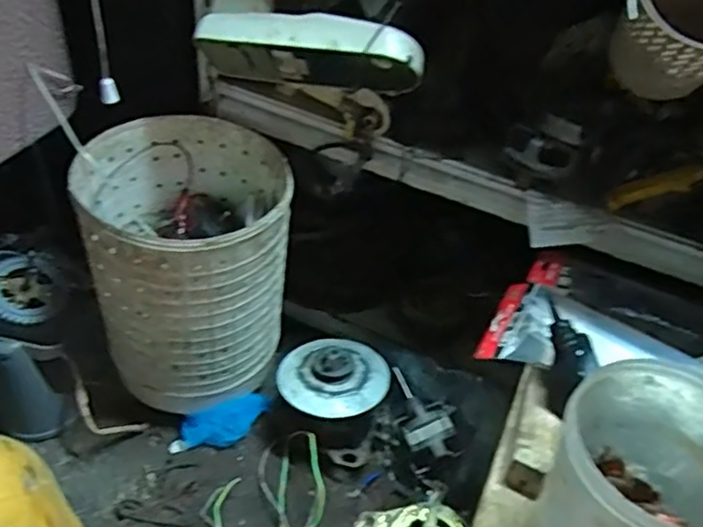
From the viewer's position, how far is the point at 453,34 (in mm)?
773

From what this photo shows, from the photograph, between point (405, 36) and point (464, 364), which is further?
point (464, 364)

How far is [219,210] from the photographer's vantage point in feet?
3.115

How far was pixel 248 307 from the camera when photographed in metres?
0.841

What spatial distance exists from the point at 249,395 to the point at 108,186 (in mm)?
361

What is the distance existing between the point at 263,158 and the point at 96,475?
1.604 feet

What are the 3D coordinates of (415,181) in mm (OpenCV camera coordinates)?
(81, -104, 839)

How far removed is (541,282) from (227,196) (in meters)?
0.465

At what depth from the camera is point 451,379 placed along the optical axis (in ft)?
3.209

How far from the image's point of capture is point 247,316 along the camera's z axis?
852 millimetres

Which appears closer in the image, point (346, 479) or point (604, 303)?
point (604, 303)

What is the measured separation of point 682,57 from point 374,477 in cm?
65.2

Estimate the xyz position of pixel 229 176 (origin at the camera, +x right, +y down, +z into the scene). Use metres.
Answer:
(-0.173, -0.124, 0.940)

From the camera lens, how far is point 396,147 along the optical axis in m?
0.837

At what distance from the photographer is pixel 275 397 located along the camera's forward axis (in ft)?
3.287

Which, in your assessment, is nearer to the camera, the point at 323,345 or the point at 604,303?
the point at 604,303

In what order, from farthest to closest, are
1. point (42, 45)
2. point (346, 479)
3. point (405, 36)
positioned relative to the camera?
point (346, 479) → point (42, 45) → point (405, 36)

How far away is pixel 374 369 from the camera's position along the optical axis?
3.073 feet

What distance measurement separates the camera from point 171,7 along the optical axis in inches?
33.06

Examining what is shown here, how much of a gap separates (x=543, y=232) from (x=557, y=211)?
2.9 centimetres

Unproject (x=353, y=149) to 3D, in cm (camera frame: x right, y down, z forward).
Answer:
(0.3, -14.7, 85.7)

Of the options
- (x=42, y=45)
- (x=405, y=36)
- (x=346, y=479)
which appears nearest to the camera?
(x=405, y=36)

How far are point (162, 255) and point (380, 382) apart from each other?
361mm
